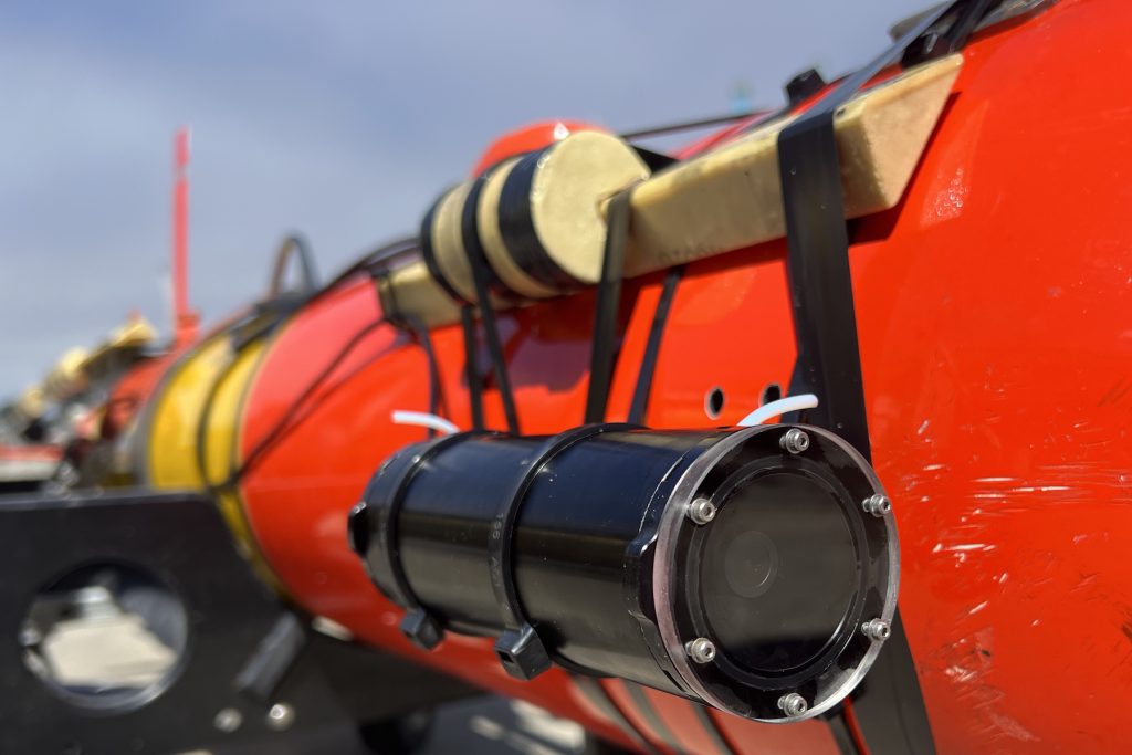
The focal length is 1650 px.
1. Please report the distance between the lens and the black cylindrical camera at column 645, row 556.
about 57.8 cm
2. What's the z-distance of pixel column 803, row 181 from the camera?
about 65.0 cm
3. For this image, is the camera lens at column 776, row 573 less than 100 cm away from the camera? Reply YES or NO.
YES
4. What's the 3D distance the pale yellow foam block at column 754, row 184 to pixel column 1101, row 606?
about 21.8 cm
